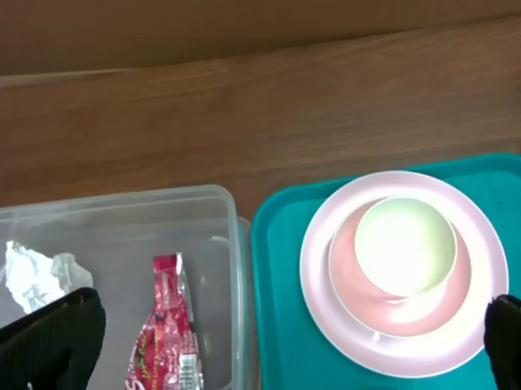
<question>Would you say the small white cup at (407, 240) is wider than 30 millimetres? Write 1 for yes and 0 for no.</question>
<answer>1</answer>
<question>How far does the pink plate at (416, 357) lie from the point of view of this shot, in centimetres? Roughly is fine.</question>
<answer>34 centimetres</answer>
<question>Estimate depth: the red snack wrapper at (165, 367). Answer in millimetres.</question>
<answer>357 millimetres</answer>
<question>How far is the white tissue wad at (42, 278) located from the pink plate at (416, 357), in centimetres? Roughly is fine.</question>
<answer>34 centimetres</answer>
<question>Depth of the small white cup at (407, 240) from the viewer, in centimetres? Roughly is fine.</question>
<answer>30 centimetres</answer>
